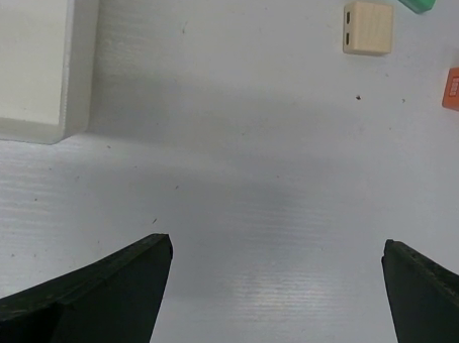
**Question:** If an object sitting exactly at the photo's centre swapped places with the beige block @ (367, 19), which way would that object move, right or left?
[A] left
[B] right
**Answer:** [B] right

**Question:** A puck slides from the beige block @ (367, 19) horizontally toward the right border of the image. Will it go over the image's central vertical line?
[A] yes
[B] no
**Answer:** [B] no

